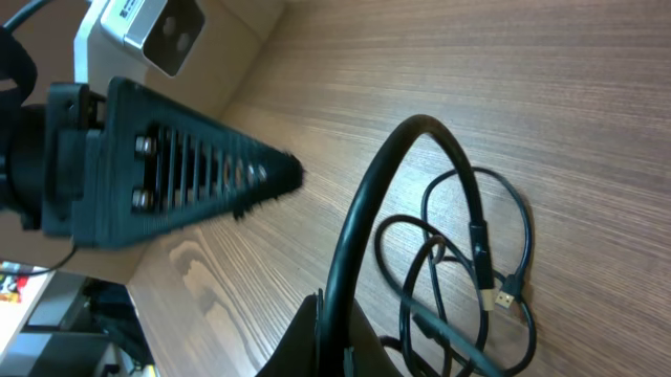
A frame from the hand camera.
Operator: What's the distance to the spot at pixel (85, 133) from the camera position? Roughly is fine.
Robot: About 135 mm
Operator: Can you tell how far the spot at pixel (377, 34) is from the camera? Roughly is fine.
Robot: About 572 mm
Operator: distance from camera to the spot at pixel (576, 31)? Roughly is fine.
Robot: About 365 mm
Operator: What's the z-distance of the spot at pixel (383, 75) from the camera? Roughly is fine.
Robot: About 524 mm
Operator: distance camera the spot at pixel (571, 256)
Roughly is fine.
Robot: About 294 mm
Operator: Let me check the distance from the spot at pixel (546, 237) to the spot at pixel (430, 297). Roughly is fine.
Robot: About 126 mm
Operator: Estimate the camera's range to the spot at pixel (430, 297). Roughly is fine.
Robot: About 356 mm
